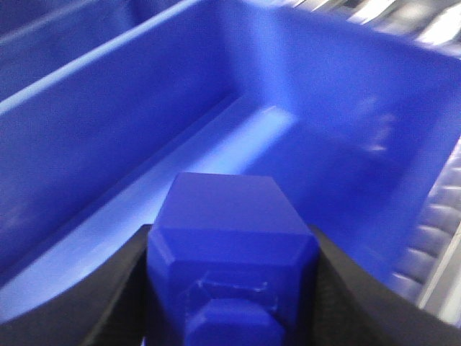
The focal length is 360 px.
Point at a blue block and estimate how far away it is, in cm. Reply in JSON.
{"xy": [229, 252], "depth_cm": 8.8}
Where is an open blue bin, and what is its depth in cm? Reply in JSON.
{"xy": [107, 143], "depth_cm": 42.4}
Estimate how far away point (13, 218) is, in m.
0.375
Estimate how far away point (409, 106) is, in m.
0.387
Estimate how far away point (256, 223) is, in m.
0.099
